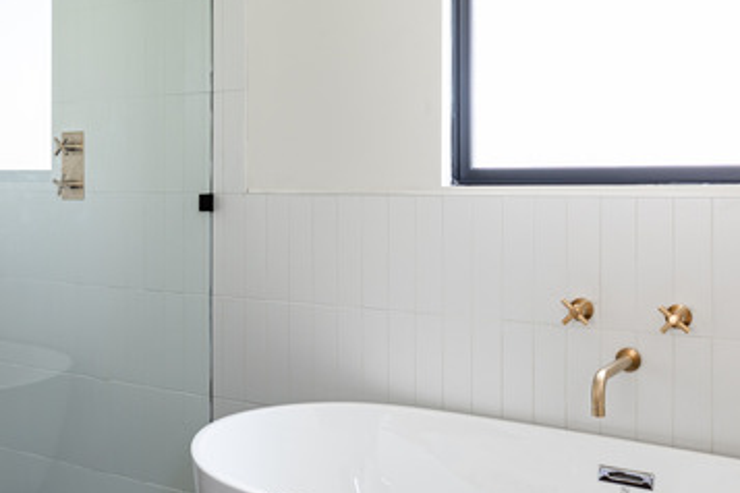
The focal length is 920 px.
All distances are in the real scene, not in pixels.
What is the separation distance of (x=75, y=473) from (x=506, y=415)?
1.23 metres

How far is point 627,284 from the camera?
2.53m

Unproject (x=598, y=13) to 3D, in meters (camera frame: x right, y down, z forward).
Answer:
(0.62, -0.65, 2.64)

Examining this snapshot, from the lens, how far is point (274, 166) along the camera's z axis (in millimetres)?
2985

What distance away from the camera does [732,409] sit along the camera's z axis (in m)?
2.45

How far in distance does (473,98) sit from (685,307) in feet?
2.69

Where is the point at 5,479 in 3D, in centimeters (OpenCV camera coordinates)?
(-95, 61, 233)

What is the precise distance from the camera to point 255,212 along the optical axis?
3.01 m

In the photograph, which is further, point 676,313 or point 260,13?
point 260,13

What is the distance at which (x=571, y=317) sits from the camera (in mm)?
2556

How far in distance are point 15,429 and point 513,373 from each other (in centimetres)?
136

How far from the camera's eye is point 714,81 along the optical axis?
2518 mm

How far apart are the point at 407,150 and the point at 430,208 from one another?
0.19 meters

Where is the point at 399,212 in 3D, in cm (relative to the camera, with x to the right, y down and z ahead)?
(8, -11, 279)

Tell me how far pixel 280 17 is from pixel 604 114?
1032 millimetres

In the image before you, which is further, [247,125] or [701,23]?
[247,125]

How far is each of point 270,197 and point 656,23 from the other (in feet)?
4.04

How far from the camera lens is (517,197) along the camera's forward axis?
2.65 meters

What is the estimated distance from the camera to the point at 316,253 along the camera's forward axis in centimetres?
293

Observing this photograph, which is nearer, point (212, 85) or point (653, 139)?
point (653, 139)

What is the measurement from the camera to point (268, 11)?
2954 millimetres
